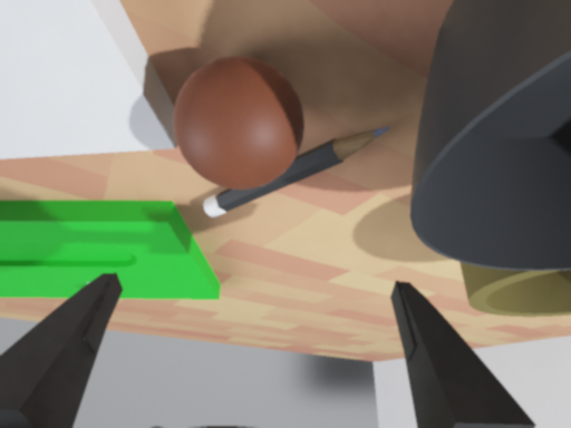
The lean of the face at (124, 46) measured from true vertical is 1°.
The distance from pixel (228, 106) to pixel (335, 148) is 6.0 centimetres.
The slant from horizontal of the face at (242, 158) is 23°.
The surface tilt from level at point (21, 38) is 0°.
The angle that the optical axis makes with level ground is 29°.
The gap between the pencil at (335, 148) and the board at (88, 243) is 1.9 centimetres.
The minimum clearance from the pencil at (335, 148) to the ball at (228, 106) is 2.3 centimetres.
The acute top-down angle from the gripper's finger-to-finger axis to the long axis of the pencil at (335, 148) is 40°.
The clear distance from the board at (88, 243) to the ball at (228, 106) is 7.3 centimetres.
